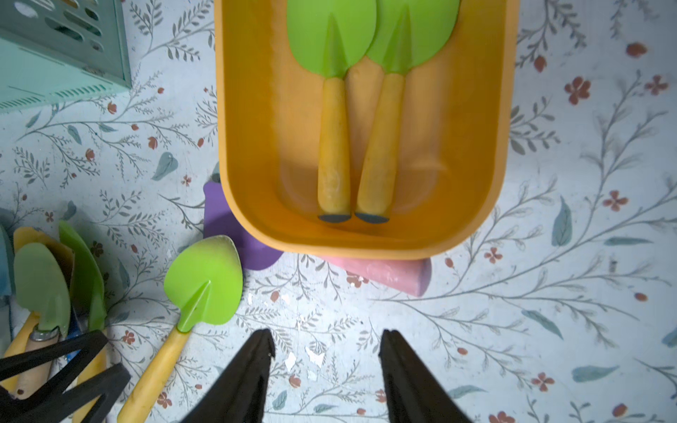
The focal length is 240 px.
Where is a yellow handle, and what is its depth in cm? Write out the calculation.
Position in the image: (379, 169)
Edges: (370, 222), (398, 74)
Size in the image = √((398 − 370)² + (222 − 74)²) = 151 px
Actual size ≈ 10.3 cm
Distance from the camera = focal length × actual size / size in the image = 240 × 10.3 / 151 = 16.4 cm
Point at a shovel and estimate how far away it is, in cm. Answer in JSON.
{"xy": [203, 279], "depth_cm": 22.8}
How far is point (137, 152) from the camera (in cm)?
23.9
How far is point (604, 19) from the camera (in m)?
0.165
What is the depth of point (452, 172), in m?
0.169
